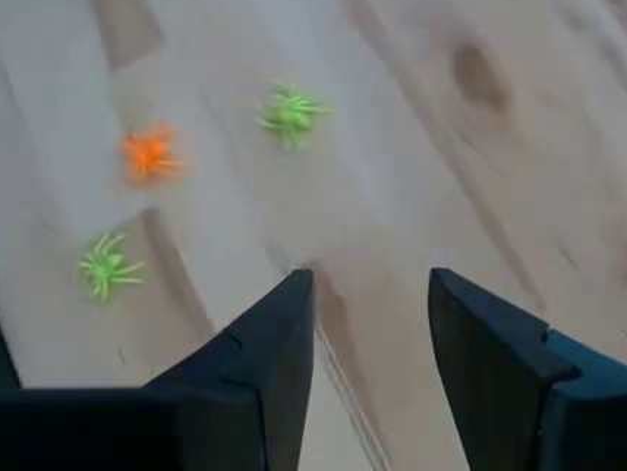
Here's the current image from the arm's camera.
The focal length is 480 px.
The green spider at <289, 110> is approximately 1 in in width.
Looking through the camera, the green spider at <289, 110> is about 9 in away.
